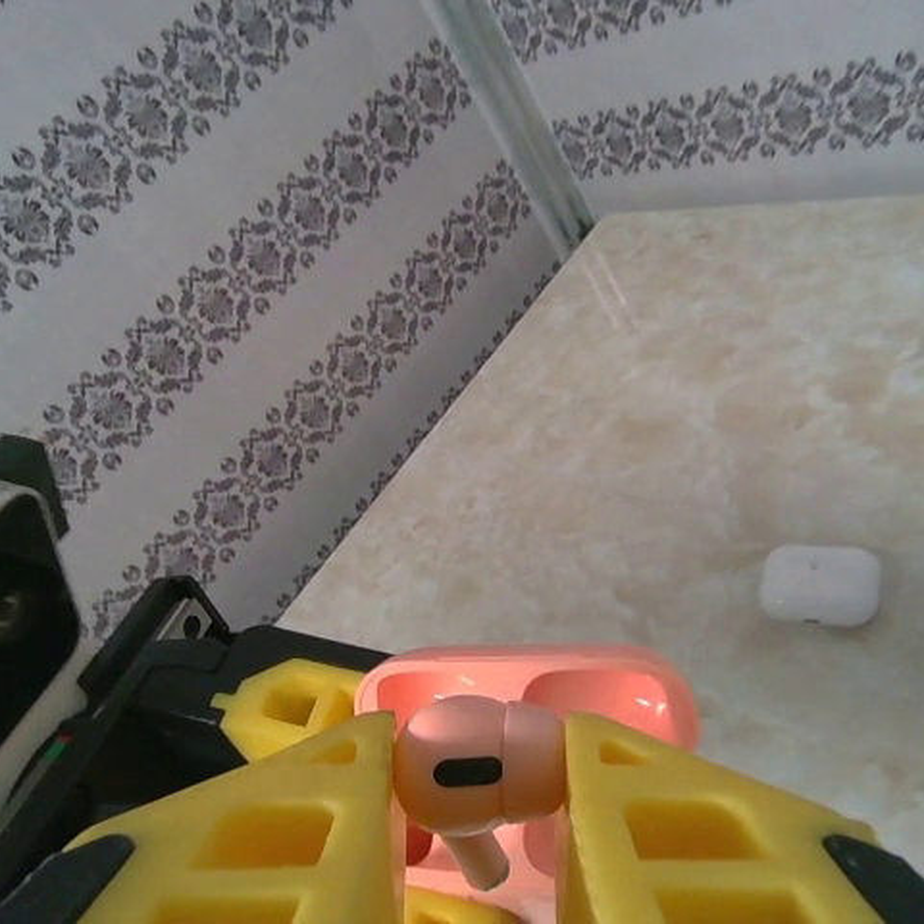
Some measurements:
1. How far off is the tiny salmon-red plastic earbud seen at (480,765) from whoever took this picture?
8 cm
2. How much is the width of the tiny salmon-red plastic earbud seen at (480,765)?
2 cm
